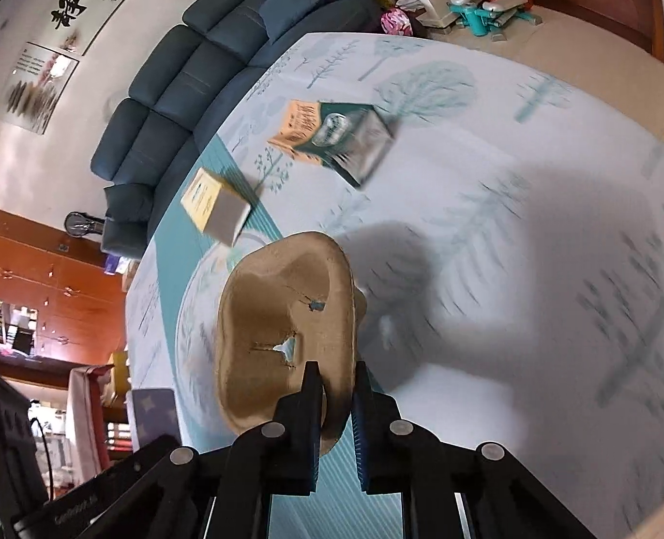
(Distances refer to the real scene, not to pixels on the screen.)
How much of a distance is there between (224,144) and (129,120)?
6.501ft

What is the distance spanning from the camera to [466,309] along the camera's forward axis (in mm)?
146

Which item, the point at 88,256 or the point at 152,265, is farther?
the point at 88,256

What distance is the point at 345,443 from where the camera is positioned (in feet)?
0.525

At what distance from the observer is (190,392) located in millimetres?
303

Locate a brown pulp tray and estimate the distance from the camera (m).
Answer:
[281, 325], 0.166 m

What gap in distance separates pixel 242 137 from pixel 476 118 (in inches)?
13.54

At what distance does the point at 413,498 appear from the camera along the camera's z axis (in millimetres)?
47

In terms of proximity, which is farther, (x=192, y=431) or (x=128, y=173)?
(x=128, y=173)

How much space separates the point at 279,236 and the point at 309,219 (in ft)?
0.131

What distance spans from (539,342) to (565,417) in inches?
1.62

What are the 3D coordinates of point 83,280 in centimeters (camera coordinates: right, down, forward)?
(-234.6, 3.4, 210.4)

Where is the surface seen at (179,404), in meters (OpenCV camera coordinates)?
(-0.196, 0.168, 0.317)

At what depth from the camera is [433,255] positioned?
16.7cm

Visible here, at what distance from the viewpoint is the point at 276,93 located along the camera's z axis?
385 millimetres

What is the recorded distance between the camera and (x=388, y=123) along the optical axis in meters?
0.221

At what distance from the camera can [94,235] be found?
7.324 ft

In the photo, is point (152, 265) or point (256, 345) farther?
point (152, 265)
